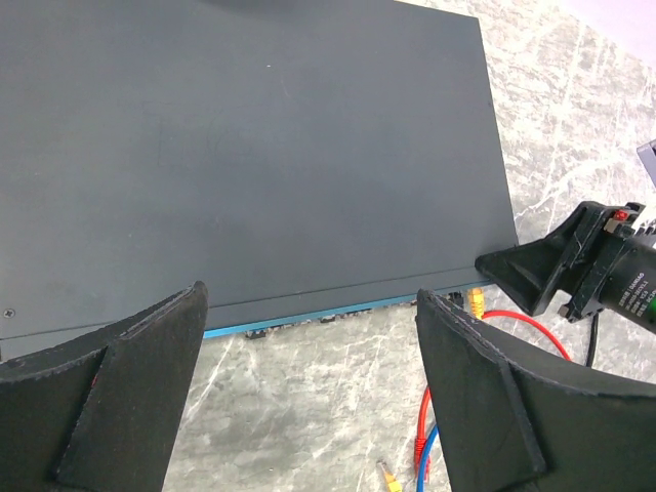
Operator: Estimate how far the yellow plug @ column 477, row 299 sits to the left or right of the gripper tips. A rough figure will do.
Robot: 0.16 m right
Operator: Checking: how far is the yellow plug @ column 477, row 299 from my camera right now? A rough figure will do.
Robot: about 0.40 m
